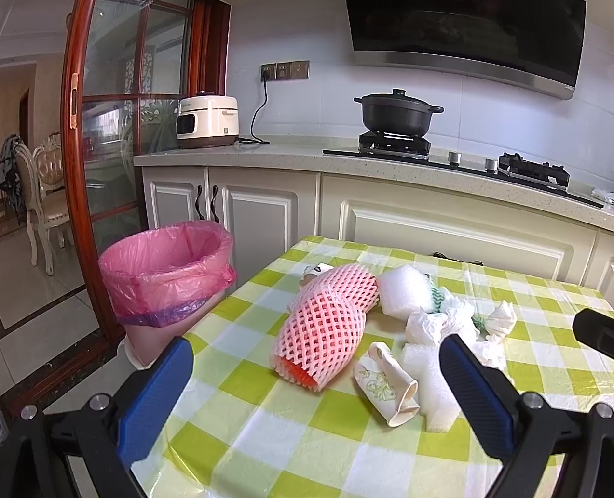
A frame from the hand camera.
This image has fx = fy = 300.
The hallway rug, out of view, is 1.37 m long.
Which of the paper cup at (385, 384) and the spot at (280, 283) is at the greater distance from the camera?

spot at (280, 283)

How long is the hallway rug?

1.37 m

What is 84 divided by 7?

84 divided by 7 is 12.

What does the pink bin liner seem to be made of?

Thin plastic

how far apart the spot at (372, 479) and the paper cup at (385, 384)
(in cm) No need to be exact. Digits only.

10

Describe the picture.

A gripper's two jaws face a kitchen table with a green and white checked cloth, holding foam netting, a crumpled paper cup and other white scraps, with a lined bin, a stove and cabinets behind.

